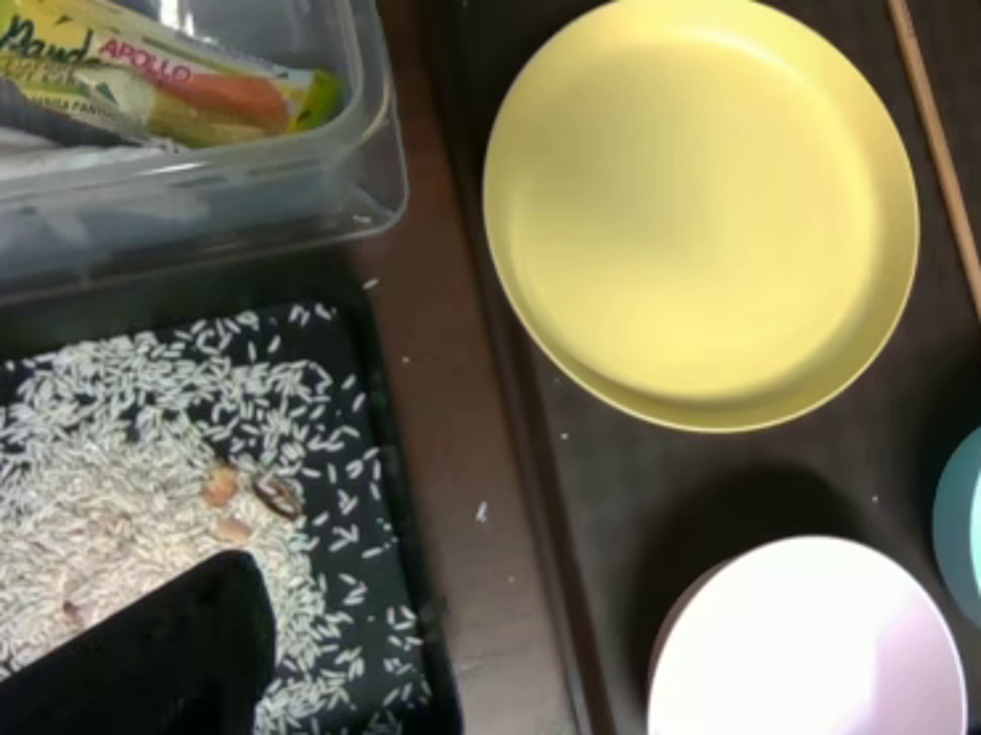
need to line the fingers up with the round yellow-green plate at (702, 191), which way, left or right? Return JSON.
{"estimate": "right"}

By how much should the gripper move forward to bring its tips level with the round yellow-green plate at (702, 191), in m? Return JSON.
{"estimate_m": 0.276}

